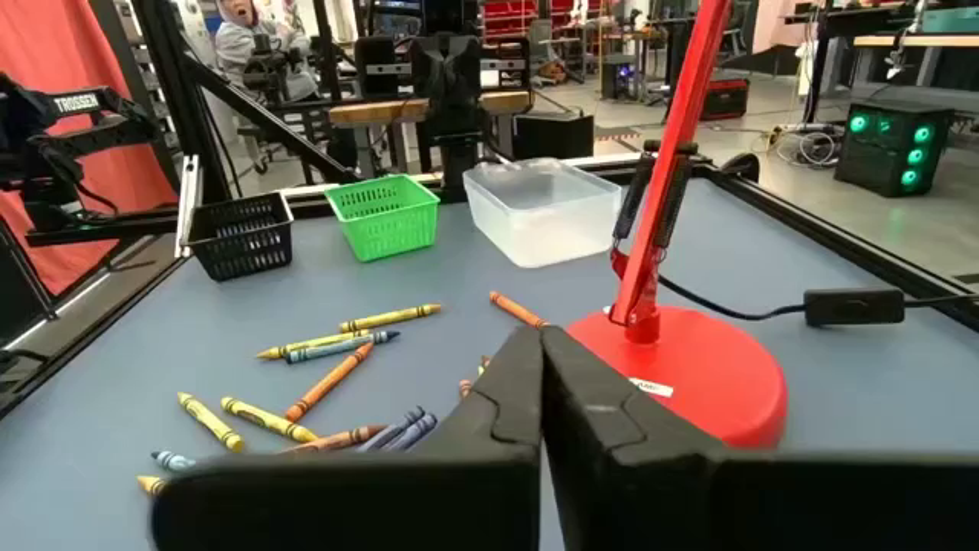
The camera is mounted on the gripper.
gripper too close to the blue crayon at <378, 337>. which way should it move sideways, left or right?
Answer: right
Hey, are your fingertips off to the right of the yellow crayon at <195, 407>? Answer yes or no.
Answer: yes
